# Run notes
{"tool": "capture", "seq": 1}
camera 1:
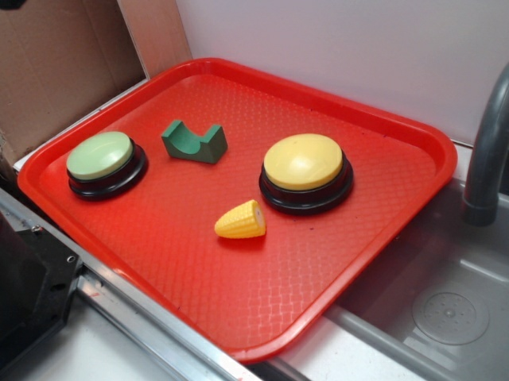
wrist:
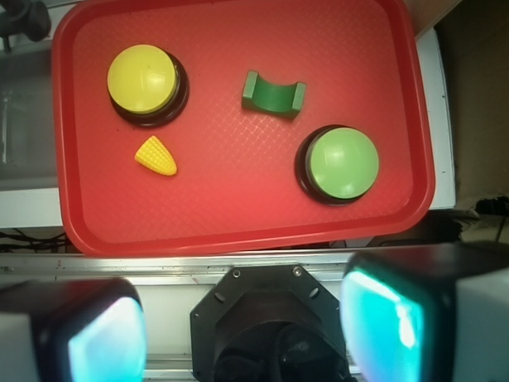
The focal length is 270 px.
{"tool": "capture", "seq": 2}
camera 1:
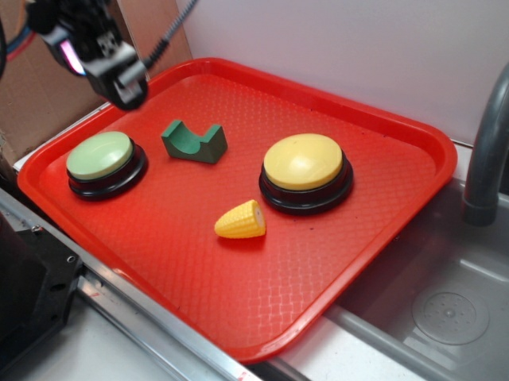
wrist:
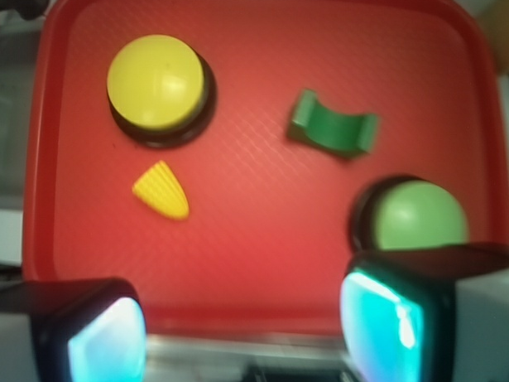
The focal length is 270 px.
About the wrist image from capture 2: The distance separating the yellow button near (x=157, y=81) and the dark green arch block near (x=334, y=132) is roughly 135 millimeters.
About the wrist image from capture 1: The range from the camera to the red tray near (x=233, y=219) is 285 millimeters.
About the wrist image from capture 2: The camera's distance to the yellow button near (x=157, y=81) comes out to 188 millimeters.
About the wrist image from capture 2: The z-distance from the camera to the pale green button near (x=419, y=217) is 183 millimeters.
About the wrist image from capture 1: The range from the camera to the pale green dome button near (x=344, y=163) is 253 millimeters.
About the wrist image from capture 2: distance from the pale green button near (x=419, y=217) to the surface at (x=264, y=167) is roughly 115 millimeters
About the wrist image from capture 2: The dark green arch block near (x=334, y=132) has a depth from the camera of 210 millimeters.
